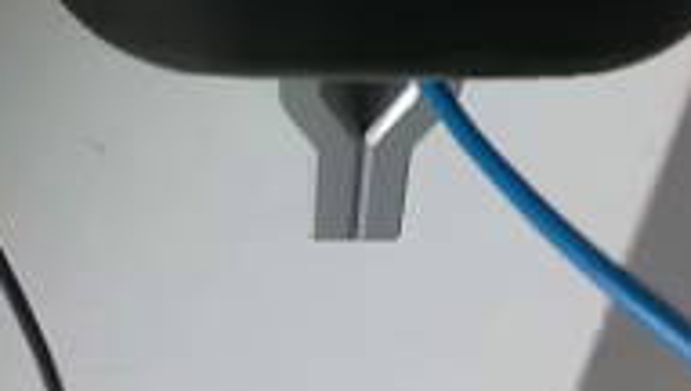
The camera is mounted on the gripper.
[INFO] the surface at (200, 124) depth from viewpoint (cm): 141
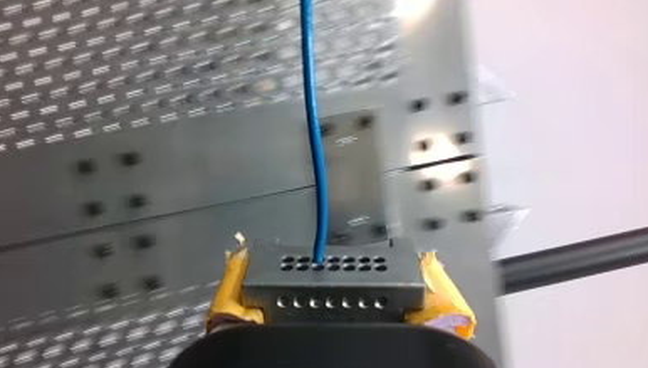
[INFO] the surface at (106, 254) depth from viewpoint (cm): 36
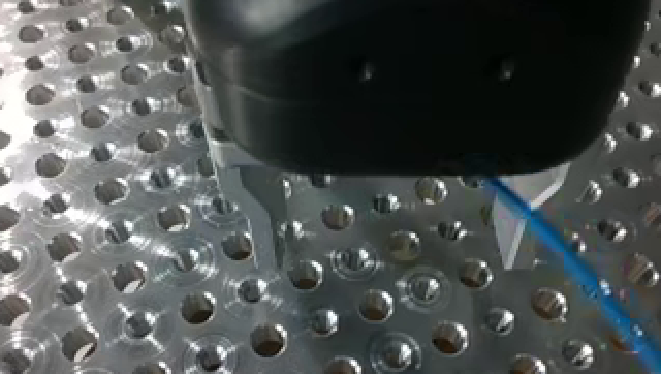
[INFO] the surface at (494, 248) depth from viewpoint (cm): 17
